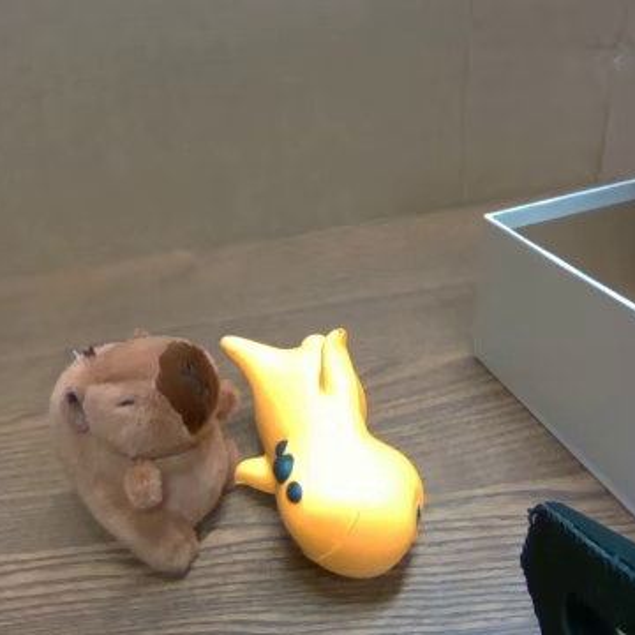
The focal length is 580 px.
Q: Turn this picture upside down. Is the brown plush animal located at (143, 403) then on the right or left of the yellow toy located at (339, 477)?
A: right
Q: If the brown plush animal located at (143, 403) slid sideways at a constant speed, which way, left or right, would get it out of the photo sooner?
A: left
